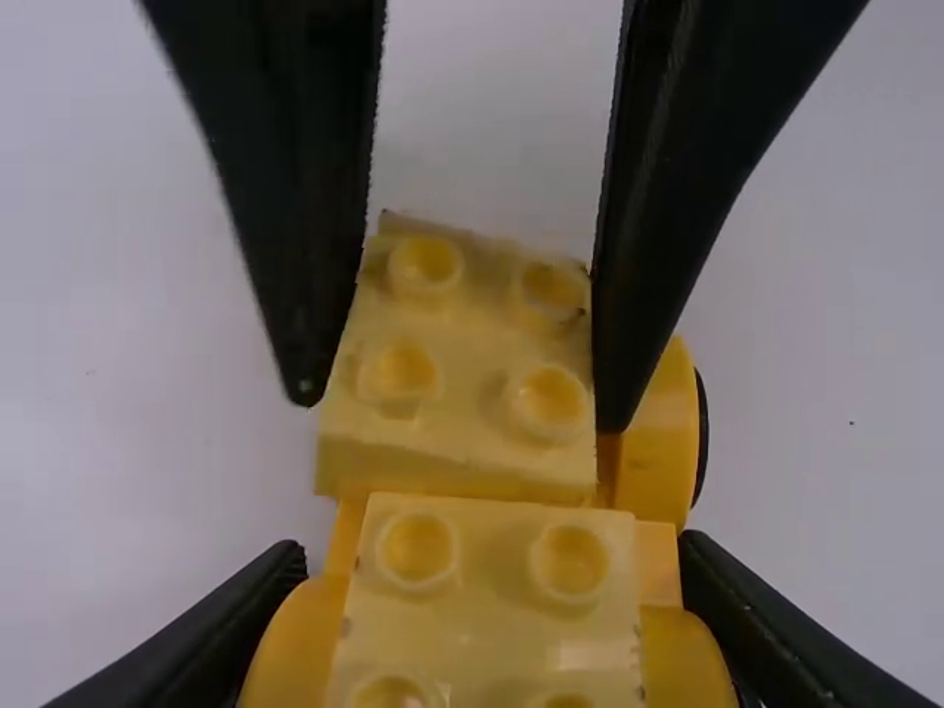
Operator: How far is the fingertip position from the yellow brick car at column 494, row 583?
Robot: The yellow brick car at column 494, row 583 is 0.034 m away.
